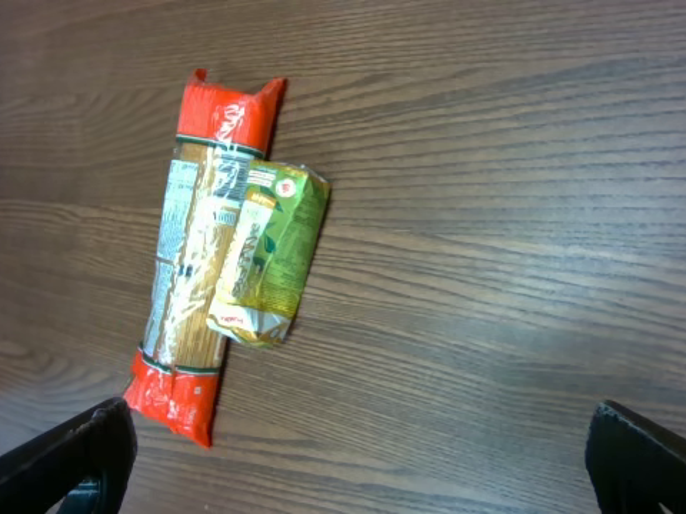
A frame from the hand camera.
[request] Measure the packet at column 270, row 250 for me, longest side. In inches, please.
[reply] My estimate is 5.1 inches.
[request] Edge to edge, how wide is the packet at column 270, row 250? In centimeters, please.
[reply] It's about 6.3 centimeters across.
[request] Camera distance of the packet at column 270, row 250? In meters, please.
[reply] It's about 0.336 meters away.
